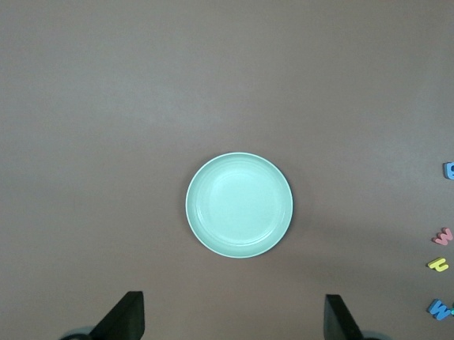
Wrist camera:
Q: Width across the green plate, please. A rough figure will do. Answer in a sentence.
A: The span of the green plate from edge to edge is 20 cm.
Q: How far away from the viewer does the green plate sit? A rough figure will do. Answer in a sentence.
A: Measured from the camera, the green plate is 59 cm away.
